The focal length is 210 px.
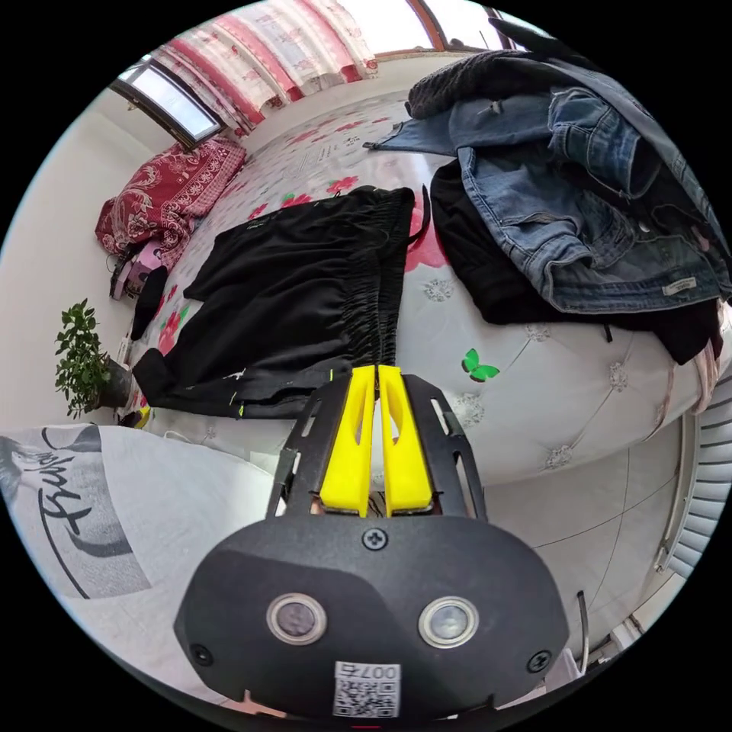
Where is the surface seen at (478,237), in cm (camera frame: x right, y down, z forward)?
(15.1, -17.4, 22.4)

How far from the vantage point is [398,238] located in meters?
0.288

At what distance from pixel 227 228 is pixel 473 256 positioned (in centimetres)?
87.2

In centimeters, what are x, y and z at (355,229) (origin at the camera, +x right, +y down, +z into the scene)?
(-1.3, -24.0, 31.9)

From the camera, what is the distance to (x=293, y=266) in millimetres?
333

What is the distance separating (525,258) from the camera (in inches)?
7.22

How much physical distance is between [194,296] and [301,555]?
710mm

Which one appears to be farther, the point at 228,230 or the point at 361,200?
the point at 228,230

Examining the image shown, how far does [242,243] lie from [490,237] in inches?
21.23

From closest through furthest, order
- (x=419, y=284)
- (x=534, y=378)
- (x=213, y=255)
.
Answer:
(x=534, y=378), (x=419, y=284), (x=213, y=255)

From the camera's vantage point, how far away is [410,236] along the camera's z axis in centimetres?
28.7

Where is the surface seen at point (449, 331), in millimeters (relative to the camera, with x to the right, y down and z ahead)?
(100, -46, 233)

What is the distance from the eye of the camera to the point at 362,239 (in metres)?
0.310

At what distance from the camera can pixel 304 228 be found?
368mm

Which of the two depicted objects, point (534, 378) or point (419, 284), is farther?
point (419, 284)

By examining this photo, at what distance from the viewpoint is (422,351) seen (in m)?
0.238

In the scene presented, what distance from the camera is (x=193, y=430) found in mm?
356

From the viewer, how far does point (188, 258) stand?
0.724 m

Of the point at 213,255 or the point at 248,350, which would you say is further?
the point at 213,255

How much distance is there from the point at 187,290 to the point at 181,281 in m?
0.262

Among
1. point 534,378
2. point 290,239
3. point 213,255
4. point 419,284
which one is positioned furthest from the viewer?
point 213,255

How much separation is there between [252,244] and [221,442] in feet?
1.460

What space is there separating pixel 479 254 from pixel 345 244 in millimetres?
211
